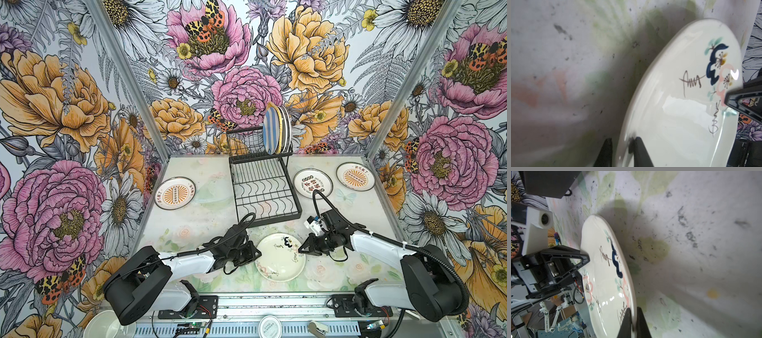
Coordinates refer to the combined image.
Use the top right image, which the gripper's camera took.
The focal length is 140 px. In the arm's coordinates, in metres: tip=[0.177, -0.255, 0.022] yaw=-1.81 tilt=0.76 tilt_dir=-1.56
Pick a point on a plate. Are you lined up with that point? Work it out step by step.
Plate: at (678, 111)
Spot straight below the gripper: (623, 148)
Offset right in the image ≈ 0.065 m
Offset up in the image ≈ 0.000 m
Image right, in the arm's axes = (cos(yaw), sin(yaw)) = (cos(-1.81), sin(-1.81)) = (-0.237, -0.972)
Image up, in the arm's axes = (-sin(yaw), cos(yaw)) = (0.972, -0.237)
Move = offset right × image right + offset up × image up = 0.065 × (-0.237, -0.972) + 0.000 × (0.972, -0.237) = (-0.015, -0.063) m
Goal = tip + move = (0.177, -0.255) + (-0.015, -0.063) = (0.162, -0.318) m
Distance to move = √((-0.015)² + (-0.063)²) = 0.065 m
Lined up (within 0.02 m)? 0.065 ≥ 0.02, so no
